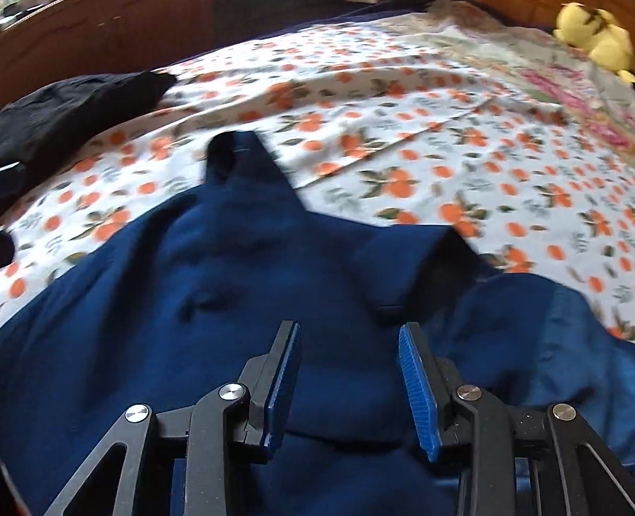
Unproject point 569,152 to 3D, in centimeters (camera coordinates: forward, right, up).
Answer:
(42.6, 44.1, 18.6)

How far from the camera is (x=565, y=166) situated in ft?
1.29

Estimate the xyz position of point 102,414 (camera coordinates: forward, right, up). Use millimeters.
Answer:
(146, -131, -92)

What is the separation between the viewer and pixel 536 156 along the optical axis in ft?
1.32

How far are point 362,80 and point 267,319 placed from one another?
0.43m

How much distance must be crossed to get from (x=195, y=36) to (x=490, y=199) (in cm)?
108.3

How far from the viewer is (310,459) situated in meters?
0.13

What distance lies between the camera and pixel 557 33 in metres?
0.81

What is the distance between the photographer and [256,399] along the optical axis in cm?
7.5

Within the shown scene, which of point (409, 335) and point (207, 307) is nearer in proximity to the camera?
point (409, 335)

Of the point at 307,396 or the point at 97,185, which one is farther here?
the point at 97,185

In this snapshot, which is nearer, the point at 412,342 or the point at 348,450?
the point at 412,342

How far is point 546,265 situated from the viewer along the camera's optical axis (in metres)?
0.27

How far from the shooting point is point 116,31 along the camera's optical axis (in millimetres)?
651

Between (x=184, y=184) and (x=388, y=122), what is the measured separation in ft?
0.91

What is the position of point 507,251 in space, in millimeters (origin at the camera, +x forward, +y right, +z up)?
(275, 181, 5)

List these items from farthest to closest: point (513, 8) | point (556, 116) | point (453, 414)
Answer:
point (513, 8) > point (556, 116) > point (453, 414)

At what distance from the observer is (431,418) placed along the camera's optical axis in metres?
0.07

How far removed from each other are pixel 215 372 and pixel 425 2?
4.984 feet

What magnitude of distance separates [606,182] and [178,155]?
650mm

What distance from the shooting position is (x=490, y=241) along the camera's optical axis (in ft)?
0.92

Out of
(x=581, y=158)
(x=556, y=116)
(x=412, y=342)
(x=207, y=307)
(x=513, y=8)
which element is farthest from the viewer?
(x=513, y=8)

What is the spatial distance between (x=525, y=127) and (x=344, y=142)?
354 mm
